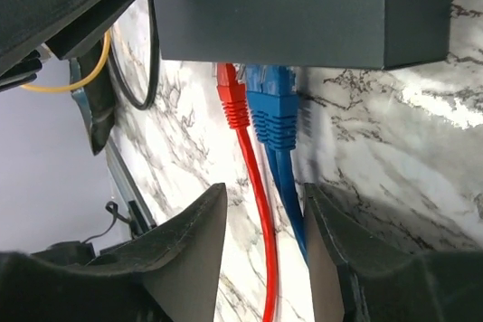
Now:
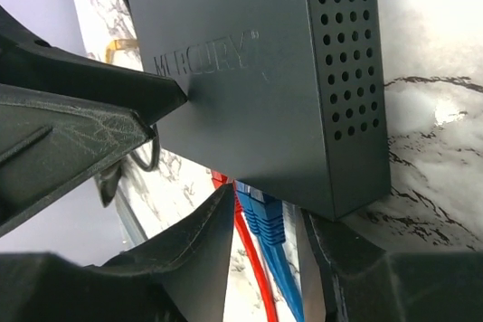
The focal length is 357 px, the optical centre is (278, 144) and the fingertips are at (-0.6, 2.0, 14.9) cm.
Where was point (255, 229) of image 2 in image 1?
[263, 134]
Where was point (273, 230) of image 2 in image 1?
[284, 130]
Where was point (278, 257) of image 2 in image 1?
[283, 166]
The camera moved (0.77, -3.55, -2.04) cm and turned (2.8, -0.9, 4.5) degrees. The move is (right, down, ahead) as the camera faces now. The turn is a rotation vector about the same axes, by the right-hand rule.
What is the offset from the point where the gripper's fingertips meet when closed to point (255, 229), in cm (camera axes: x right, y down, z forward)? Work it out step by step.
In image 1: (263, 134)
Lens distortion: small
With the camera's turn undone = (263, 134) rotated by (-2.8, 0.9, -4.5) degrees = (269, 152)
Shift in y = 152 - 229 = -77 px
Pixels from centre = 152 - 144 = 8 px
Depth = (focal length * move down - pixels from centre * move ahead) / shift = (357 * (-3.55) - 8 * (-2.04)) / (-77) = (-1267.35 - (-16.32)) / (-77) = -1251.03 / (-77) = 16.2 cm
Right of the camera = (x - centre x) * depth / focal length = (255 - 278) * 16.2 / 357 = -1.0 cm
Down from the camera = (y - centre y) * depth / focal length = (229 - 144) * 16.2 / 357 = 3.9 cm
Offset = (right, down, depth) - fingertips = (-1.0, 3.9, 16.2) - (-0.6, 2.0, 14.9) = (-0.4, 1.9, 1.3) cm
Would the fingertips close on that exact spot? no
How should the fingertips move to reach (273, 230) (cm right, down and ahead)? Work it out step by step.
In image 1: (284, 130)
Lens distortion: small
With the camera's turn undone = (284, 130) rotated by (-2.8, 0.9, -4.5) degrees = (289, 147)
Shift in y = 147 - 230 = -83 px
Pixels from centre = 147 - 144 = 3 px
Depth = (focal length * move down - pixels from centre * move ahead) / shift = (357 * (-3.55) - 3 * (-2.04)) / (-83) = (-1267.35 - (-6.12)) / (-83) = -1261.23 / (-83) = 15.2 cm
Right of the camera = (x - centre x) * depth / focal length = (273 - 278) * 15.2 / 357 = -0.2 cm
Down from the camera = (y - centre y) * depth / focal length = (230 - 144) * 15.2 / 357 = 3.7 cm
Offset = (right, down, depth) - fingertips = (-0.2, 3.7, 15.2) - (-0.6, 2.0, 14.9) = (0.4, 1.7, 0.3) cm
Would the fingertips close on that exact spot? maybe
